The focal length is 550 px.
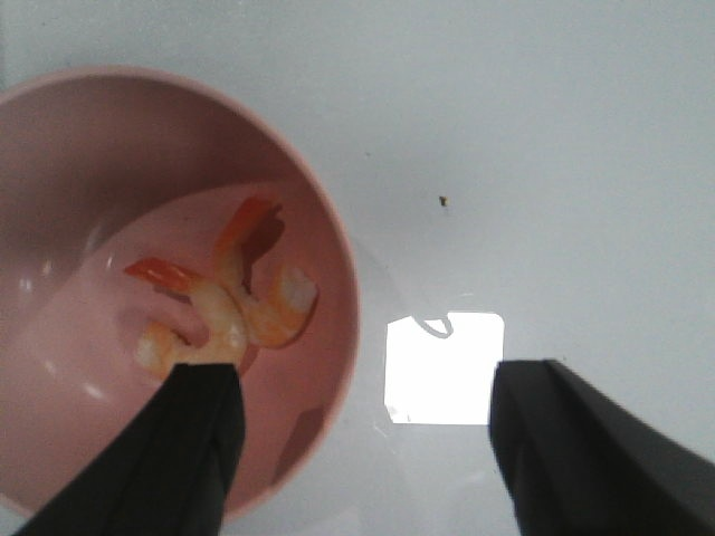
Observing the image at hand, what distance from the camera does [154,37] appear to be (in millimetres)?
209

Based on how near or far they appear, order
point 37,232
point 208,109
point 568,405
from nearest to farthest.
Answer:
point 568,405 → point 208,109 → point 37,232

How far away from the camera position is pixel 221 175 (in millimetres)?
196

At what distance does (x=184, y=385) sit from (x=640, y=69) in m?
0.205

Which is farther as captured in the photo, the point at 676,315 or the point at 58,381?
the point at 676,315

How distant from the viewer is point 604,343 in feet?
0.740

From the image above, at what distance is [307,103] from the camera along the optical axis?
0.213 metres

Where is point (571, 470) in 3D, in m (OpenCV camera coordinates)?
(0.032, 0.032, 0.082)

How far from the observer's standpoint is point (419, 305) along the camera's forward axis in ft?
0.730

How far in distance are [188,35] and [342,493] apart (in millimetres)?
193

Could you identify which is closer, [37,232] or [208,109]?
[208,109]

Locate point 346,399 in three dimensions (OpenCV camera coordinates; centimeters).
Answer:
(-0.3, 5.9, 22.7)

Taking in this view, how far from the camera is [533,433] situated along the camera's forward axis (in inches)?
3.52

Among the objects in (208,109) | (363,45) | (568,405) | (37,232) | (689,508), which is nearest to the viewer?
(689,508)

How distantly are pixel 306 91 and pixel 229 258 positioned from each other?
0.071 metres

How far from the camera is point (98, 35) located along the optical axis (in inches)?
8.17

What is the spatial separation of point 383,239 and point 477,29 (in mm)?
88

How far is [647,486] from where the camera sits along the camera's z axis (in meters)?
0.072

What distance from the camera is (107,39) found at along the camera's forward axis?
20.8 cm

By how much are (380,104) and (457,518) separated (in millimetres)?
173

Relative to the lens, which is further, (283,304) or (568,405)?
(283,304)

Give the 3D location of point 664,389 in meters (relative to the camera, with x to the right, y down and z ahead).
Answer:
(0.127, 0.055, 0.228)

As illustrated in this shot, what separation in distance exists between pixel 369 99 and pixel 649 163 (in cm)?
11.3
